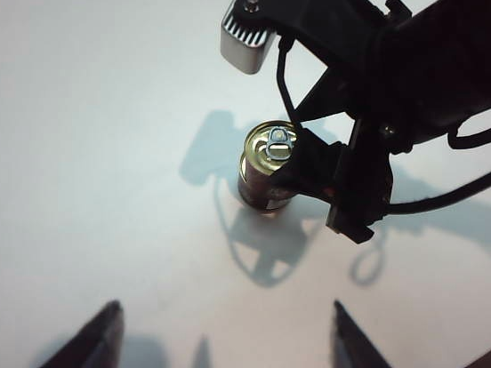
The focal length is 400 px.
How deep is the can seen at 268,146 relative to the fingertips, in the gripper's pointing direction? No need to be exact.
8 inches
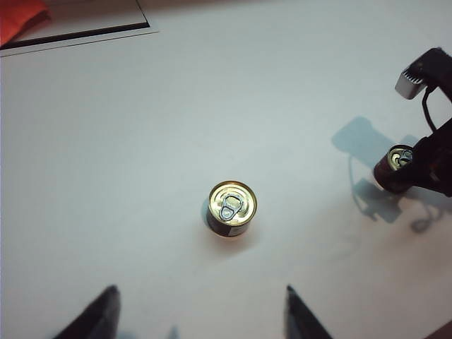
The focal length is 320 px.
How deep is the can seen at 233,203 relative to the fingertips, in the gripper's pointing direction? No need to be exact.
8 inches
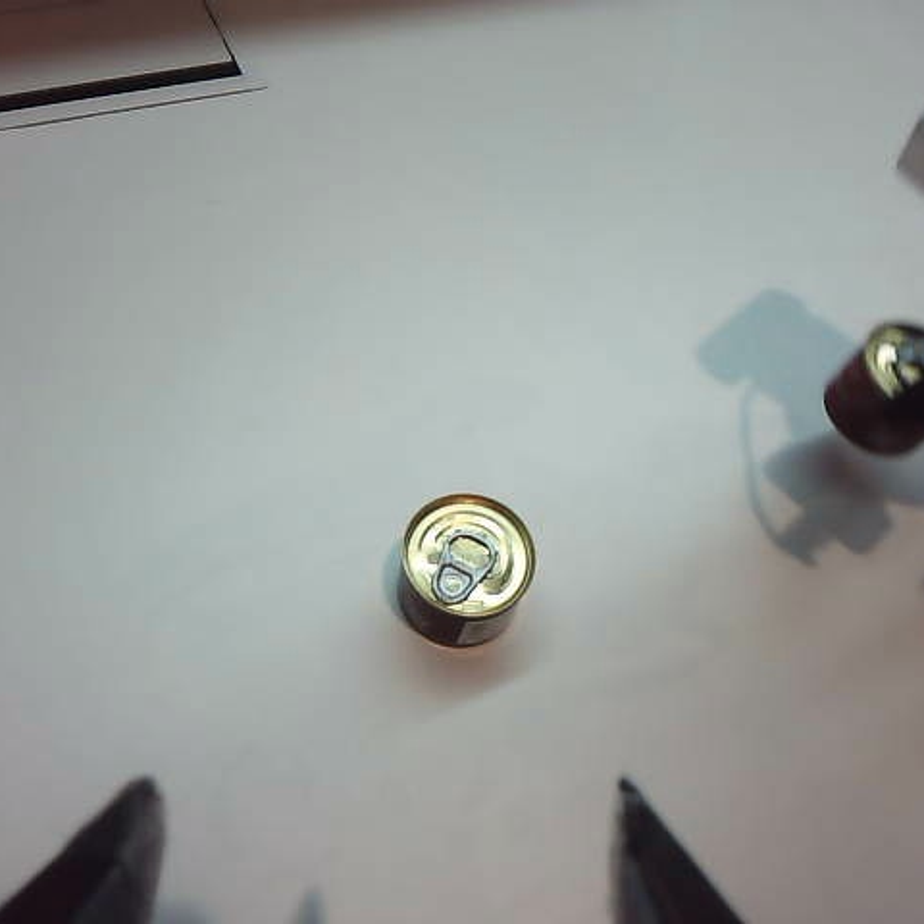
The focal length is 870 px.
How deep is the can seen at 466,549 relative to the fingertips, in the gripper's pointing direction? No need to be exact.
8 inches
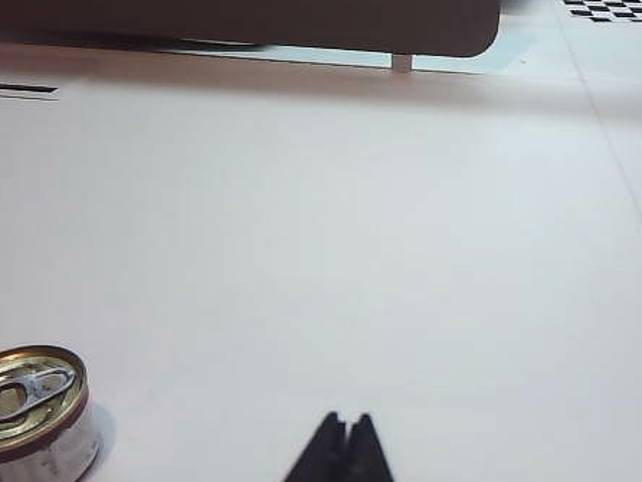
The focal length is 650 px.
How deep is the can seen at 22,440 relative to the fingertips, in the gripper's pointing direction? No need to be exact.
3 inches
